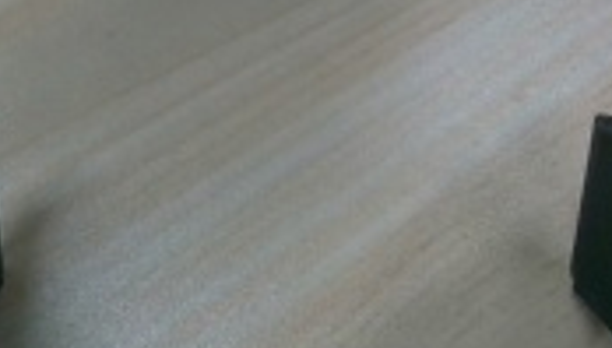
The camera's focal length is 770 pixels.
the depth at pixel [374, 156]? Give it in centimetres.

Pixel [374, 156] sits about 11.7 centimetres away.

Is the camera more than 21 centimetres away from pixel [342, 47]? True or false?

False.

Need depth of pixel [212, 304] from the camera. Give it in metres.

Estimated at 0.105 metres.

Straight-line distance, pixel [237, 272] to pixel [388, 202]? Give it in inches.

The distance is about 1.0 inches.

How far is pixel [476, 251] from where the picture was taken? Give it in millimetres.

113 millimetres.

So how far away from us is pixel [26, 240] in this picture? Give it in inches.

I'd estimate 4.2 inches.

